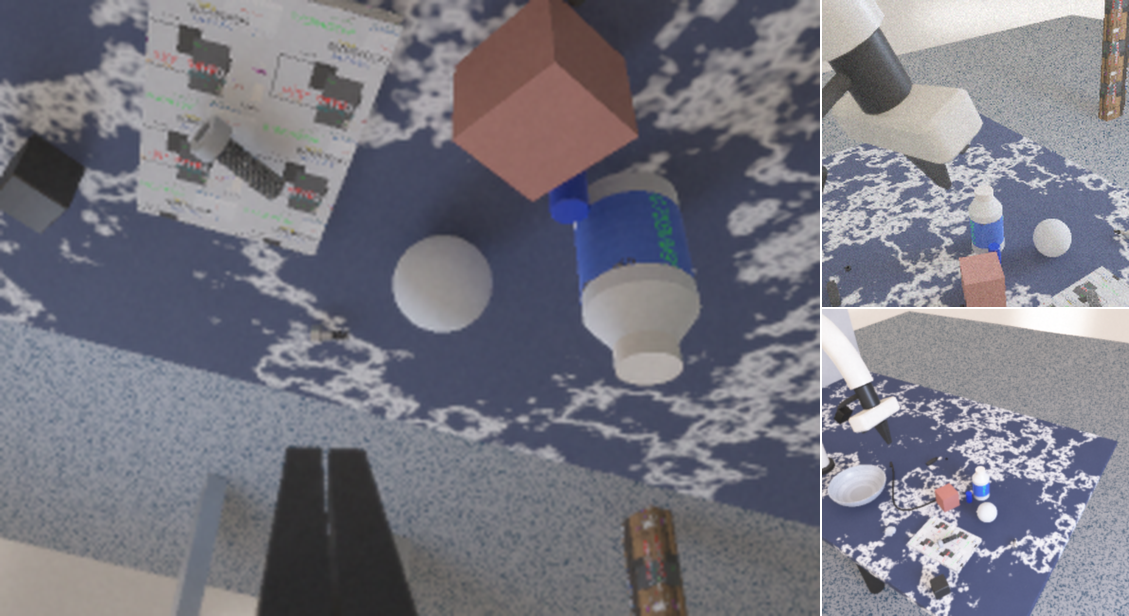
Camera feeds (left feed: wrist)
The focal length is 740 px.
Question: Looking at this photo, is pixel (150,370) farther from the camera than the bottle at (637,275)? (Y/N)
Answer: Y

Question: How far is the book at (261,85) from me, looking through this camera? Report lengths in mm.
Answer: about 384 mm

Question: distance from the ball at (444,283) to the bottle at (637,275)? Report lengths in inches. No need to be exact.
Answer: about 4 in

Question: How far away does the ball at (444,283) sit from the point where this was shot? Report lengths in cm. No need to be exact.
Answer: about 45 cm

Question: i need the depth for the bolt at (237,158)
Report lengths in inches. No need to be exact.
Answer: about 16 in

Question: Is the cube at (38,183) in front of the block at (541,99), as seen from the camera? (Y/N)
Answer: N

